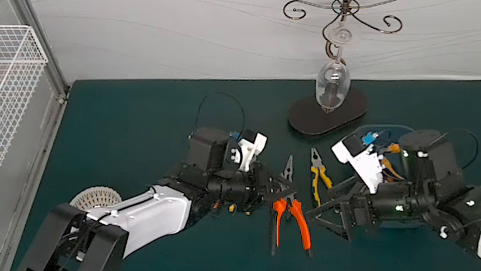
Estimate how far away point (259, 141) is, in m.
0.870
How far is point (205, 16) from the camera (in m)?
1.111
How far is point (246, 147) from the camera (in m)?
0.859
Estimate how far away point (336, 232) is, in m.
0.691
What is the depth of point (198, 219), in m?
0.712
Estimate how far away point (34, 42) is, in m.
0.799
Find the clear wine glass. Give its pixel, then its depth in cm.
(333, 82), 98.0 cm
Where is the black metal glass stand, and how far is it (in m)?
(307, 119), 1.152 m
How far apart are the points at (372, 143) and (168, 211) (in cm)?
31.8
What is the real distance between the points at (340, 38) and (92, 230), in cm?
55.9
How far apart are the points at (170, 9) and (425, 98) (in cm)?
68.4
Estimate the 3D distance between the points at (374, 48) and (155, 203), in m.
0.794
